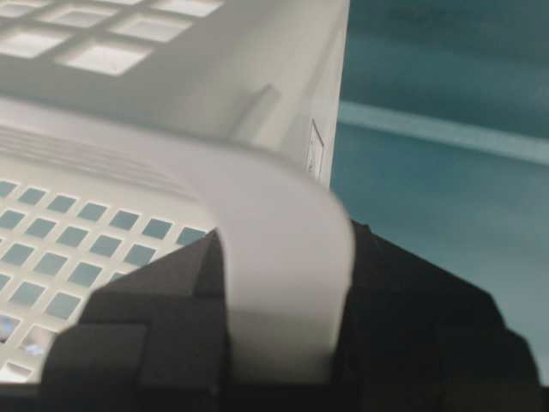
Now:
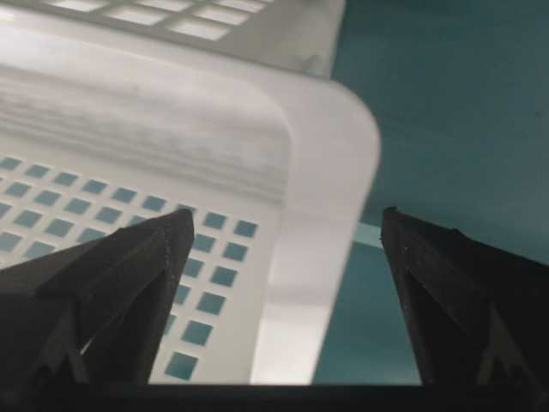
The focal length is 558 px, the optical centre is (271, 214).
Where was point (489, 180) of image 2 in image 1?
out of view
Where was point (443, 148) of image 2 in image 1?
[524, 41]
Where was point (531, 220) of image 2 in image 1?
out of view
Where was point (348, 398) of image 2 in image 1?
on the gripper
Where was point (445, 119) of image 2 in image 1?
[528, 13]
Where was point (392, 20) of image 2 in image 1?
out of view
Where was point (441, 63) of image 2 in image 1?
out of view
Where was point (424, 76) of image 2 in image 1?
out of view
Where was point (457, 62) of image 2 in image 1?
out of view
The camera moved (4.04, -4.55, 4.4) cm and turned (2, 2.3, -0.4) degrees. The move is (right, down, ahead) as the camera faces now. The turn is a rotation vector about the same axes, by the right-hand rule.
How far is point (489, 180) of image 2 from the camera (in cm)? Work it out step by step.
Same point in image 1: out of view, so can't triangulate
Depth ≈ 23.2 cm
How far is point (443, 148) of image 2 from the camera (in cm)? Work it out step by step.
Same point in image 1: (524, 41)
Lens distortion: small
Corrected for the turn = (524, 41) rotated by (-2, -2.3, 0.4) degrees = (496, 67)
Parallax in y = 67 - 148 = -81 px
Pixels from centre = 67 - 214 = -147 px
Depth = (focal length × move down - pixels from centre × move ahead) / parallax = (558 × (-4.55) - (-147) × 4.4) / (-81) = (-2538.9 - (-646.8)) / (-81) = -1892.1 / (-81) = 23.4 cm
